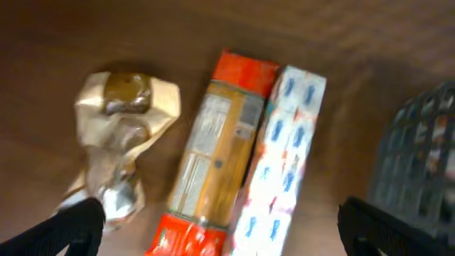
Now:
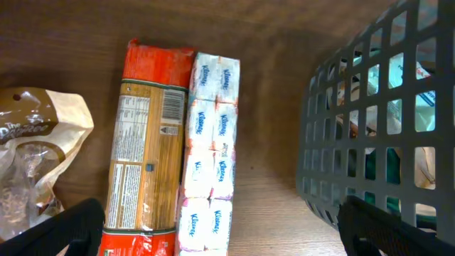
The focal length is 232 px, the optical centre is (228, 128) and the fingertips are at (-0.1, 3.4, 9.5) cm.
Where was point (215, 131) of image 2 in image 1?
[290, 141]
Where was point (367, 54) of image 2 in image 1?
out of view
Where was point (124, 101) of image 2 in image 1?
[208, 99]
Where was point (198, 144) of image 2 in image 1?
[271, 151]
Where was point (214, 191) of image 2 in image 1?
[277, 200]
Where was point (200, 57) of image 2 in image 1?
[289, 70]
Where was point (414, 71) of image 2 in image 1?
out of view
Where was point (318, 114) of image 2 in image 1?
[403, 148]
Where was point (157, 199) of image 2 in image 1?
[218, 195]
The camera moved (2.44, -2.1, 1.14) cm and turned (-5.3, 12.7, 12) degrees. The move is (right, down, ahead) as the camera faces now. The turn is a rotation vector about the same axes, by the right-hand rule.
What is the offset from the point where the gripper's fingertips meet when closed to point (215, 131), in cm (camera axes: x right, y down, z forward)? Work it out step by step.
Same point in image 1: (290, 141)
Lens distortion: small
Without the rotation = (290, 141) rotated by (5.3, -12.7, -12) degrees = (237, 112)
Disparity in x = 237 - 215 = 22 px
Pixels from centre = 237 - 228 = 9 px
Depth = (focal length * move right - pixels from centre * move ahead) / disparity = (232 * 2.44 - 9 * 1.14) / 22 = (566.08 - 10.26) / 22 = 555.82 / 22 = 25.3 cm
Right of the camera = (x - centre x) * depth / focal length = (215 - 228) * 25.3 / 232 = -1.4 cm
Down from the camera = (y - centre y) * depth / focal length = (131 - 128) * 25.3 / 232 = 0.3 cm
Offset = (right, down, depth) - fingertips = (-1.4, 0.3, 25.3) - (-0.1, 3.4, 9.5) = (-1.3, -3.1, 15.8) cm
Would closing now pinch that exact spot? no
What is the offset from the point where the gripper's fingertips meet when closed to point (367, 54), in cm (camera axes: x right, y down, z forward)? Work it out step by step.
Same point in image 1: out of view, so can't triangulate
Estimated depth ~ 21.1 cm
Right of the camera ~ 12.9 cm
Down from the camera ~ -6.8 cm
Offset = (right, down, depth) - fingertips = (12.9, -6.8, 21.1) - (-0.1, 3.4, 9.5) = (13.0, -10.2, 11.6) cm
Would closing now pinch that exact spot? no
